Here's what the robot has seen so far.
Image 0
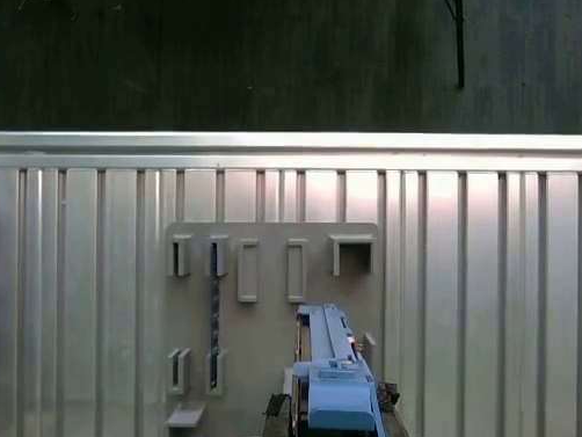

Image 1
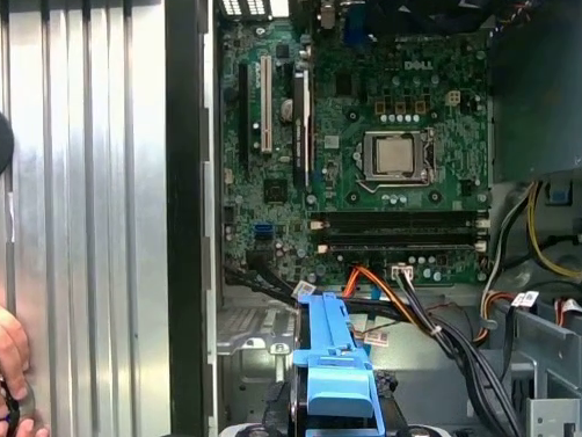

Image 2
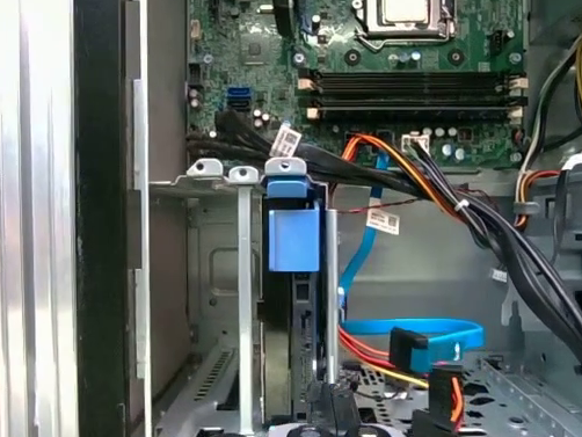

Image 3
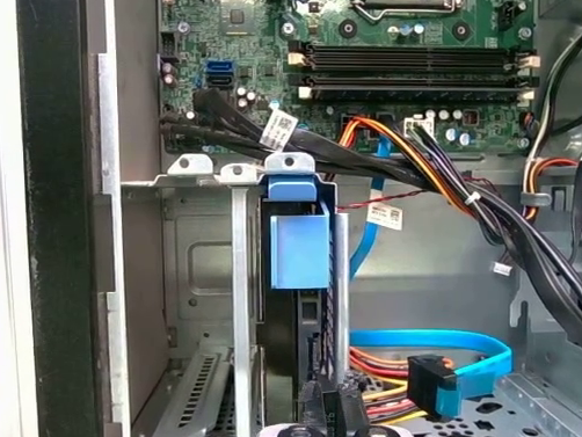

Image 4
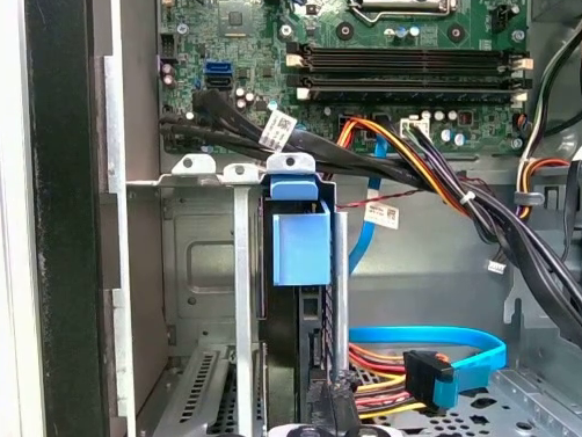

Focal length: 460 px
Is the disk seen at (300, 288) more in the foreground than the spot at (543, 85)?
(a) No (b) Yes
b
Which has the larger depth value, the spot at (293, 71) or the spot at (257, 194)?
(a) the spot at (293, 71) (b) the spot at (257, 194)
a
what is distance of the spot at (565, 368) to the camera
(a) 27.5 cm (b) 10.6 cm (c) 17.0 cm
a
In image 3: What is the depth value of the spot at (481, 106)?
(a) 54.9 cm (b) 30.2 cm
b
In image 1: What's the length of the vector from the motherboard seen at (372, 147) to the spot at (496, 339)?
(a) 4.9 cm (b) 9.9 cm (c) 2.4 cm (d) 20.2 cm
d
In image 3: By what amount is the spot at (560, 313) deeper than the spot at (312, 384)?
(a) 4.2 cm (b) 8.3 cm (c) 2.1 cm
a
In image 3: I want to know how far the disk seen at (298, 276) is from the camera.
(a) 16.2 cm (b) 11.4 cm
a
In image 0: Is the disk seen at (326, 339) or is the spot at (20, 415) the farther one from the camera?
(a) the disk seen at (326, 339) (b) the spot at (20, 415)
b
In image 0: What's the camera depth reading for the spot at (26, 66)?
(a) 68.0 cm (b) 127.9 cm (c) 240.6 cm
b
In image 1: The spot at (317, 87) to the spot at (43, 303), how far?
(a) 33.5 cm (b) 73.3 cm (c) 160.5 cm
a
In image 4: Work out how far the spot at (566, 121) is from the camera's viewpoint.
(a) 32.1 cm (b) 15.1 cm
a
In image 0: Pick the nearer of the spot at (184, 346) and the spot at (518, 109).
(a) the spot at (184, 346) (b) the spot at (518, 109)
a
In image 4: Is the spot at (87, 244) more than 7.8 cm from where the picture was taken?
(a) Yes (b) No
a
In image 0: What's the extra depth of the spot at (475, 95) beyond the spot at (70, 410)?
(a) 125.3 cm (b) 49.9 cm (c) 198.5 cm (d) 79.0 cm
d
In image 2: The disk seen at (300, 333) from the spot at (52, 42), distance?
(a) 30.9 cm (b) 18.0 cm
a
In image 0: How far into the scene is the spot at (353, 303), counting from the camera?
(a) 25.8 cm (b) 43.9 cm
b
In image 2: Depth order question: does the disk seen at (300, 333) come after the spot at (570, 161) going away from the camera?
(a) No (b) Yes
a
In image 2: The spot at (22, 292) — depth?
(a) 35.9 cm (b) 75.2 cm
a
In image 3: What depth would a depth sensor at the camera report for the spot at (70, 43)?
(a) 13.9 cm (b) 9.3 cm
a
